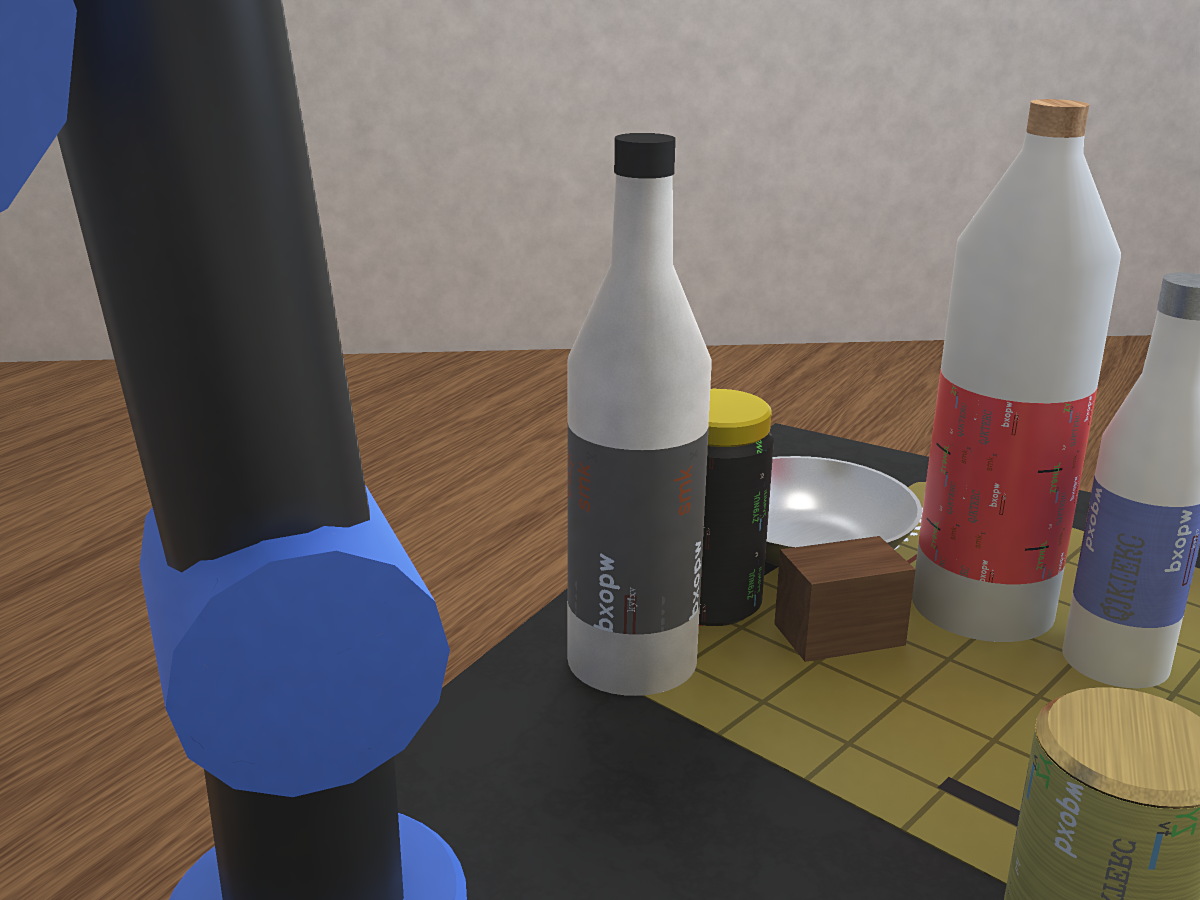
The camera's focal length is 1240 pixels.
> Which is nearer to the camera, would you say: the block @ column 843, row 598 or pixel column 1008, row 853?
Pixel column 1008, row 853, by the look of it.
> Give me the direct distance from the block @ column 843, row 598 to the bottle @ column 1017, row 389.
They're about 6.0 inches apart.
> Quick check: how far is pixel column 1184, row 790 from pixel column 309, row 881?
Estimated: 12.7 inches.
